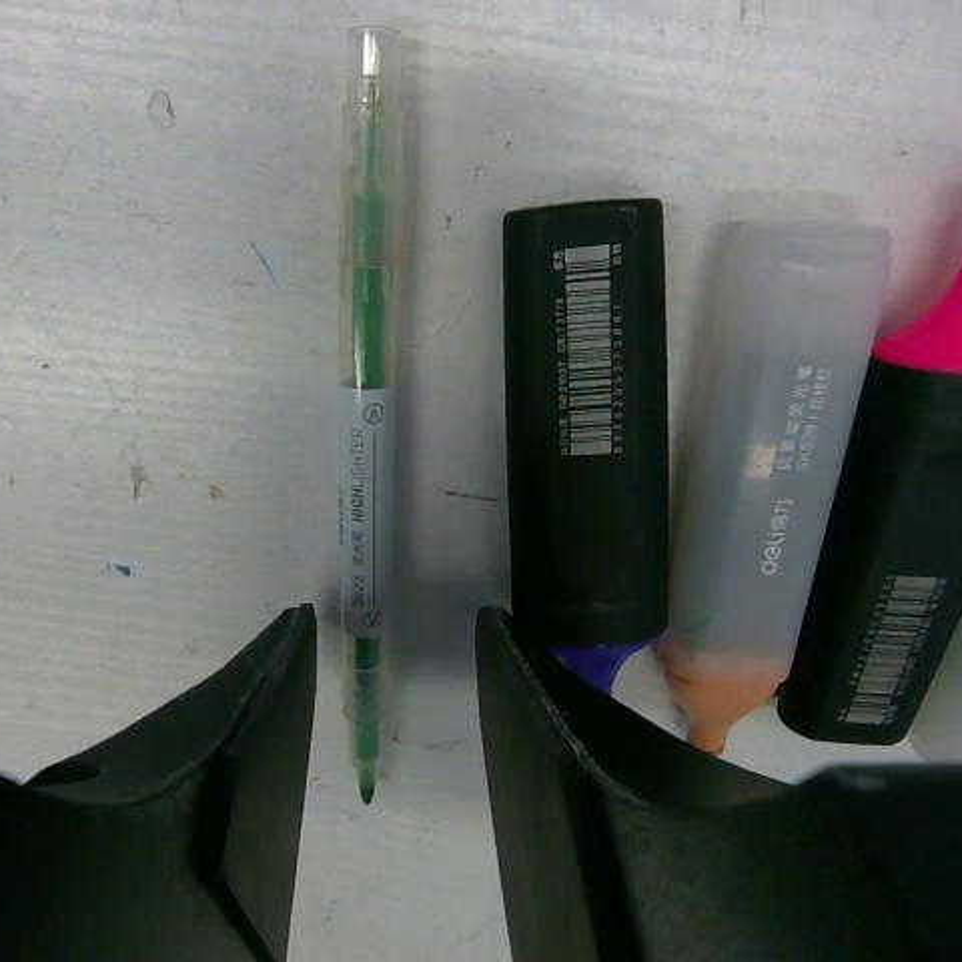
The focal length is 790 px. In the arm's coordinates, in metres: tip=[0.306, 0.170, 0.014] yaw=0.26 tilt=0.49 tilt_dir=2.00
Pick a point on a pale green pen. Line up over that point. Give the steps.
Pale green pen: pixel (373, 119)
Where the gripper would land: (394, 585)
Gap right in the image ≈ -0.003 m
Gap up in the image ≈ 0.081 m
Image right, in the arm's axes = (cos(yaw), sin(yaw)) = (cos(0.26), sin(0.26)) = (0.966, 0.257)
Image up, in the arm's axes = (-sin(yaw), cos(yaw)) = (-0.257, 0.966)
Move = gap right · image right + gap up · image up = -0.003 · (0.966, 0.257) + 0.081 · (-0.257, 0.966) = (-0.024, 0.077) m
Goal = tip + move = (0.306, 0.170) + (-0.024, 0.077) = (0.282, 0.247) m
Distance to move = √((-0.024)² + 0.077²) = 0.081 m
Lined up already (within 0.02 m)? 0.081 ≥ 0.02, so no
